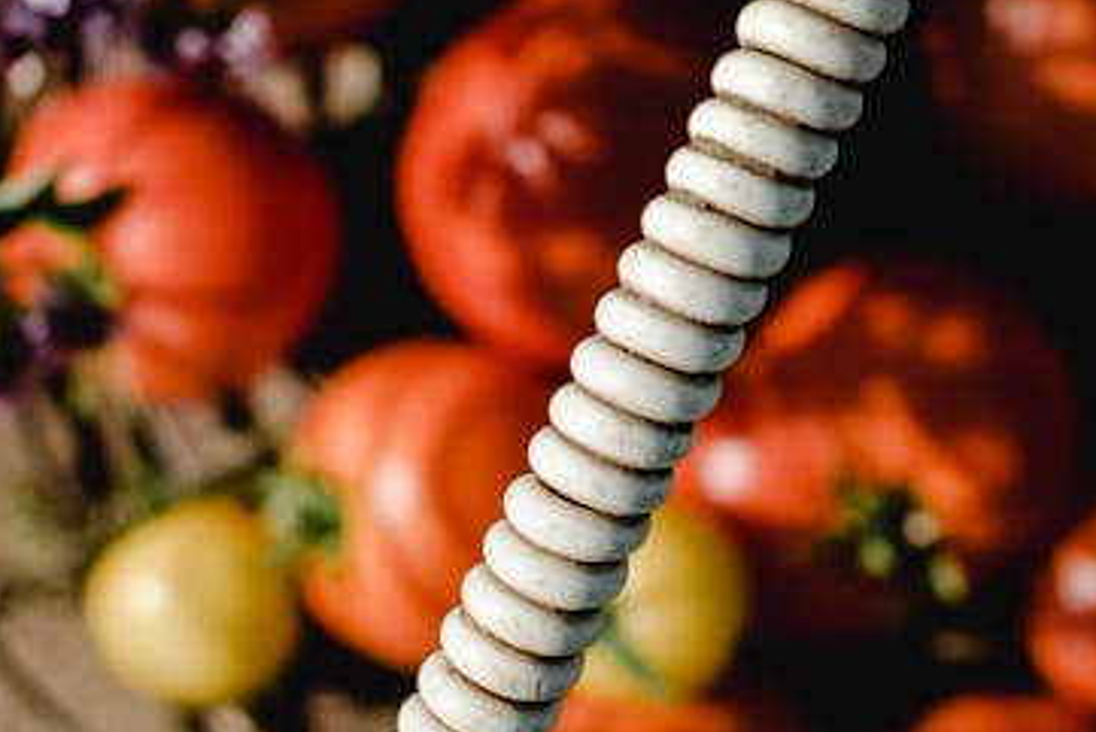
The vector from the yellow tomato at (192, 602) to the ripe red tomato at (544, 153) has a length of 10.9 cm.
In reality, the yellow tomato at (192, 602) is 4.0 cm wide.
